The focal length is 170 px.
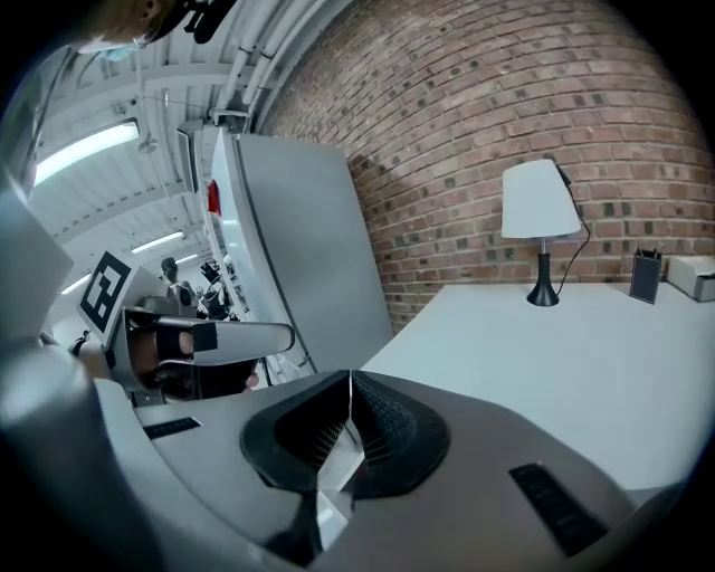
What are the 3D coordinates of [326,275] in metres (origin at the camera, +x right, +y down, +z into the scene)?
(-0.106, -0.039, 0.610)

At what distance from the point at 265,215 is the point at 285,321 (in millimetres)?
333

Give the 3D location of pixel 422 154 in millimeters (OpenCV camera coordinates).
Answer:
(257, -503, 527)

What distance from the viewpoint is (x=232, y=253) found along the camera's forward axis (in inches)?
23.46

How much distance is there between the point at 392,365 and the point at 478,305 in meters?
0.33

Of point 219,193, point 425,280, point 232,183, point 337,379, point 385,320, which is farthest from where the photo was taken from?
point 385,320

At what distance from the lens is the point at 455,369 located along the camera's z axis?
27.6 cm

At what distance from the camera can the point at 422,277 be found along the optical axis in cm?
73.2

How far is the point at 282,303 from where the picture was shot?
49.4 centimetres

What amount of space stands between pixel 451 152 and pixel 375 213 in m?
0.42

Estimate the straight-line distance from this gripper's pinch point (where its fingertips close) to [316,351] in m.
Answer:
0.51

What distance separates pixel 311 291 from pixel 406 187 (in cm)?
56.2

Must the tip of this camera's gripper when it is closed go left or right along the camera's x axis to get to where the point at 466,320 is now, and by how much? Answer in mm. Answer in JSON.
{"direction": "right", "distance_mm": 306}

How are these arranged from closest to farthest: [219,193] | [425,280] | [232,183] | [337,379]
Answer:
[337,379]
[232,183]
[219,193]
[425,280]

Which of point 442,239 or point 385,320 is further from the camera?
point 385,320

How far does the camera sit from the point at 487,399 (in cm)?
19.4

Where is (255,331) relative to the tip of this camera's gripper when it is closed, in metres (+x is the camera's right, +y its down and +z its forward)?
(-0.068, -0.019, 0.007)

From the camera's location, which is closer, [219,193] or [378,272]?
[219,193]

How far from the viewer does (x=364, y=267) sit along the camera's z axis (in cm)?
75.1

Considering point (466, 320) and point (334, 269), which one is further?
point (334, 269)

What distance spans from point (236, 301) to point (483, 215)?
1.19m

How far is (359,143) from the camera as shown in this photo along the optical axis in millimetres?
673

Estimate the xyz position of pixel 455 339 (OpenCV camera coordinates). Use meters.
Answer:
(0.235, 0.125, 0.356)

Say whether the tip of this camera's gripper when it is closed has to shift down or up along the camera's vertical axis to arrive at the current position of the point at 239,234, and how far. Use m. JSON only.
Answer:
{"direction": "up", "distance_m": 0.206}

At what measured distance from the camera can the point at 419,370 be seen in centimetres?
30.8

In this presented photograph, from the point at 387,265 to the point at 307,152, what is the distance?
620 mm

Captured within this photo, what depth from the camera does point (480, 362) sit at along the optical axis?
0.27 m
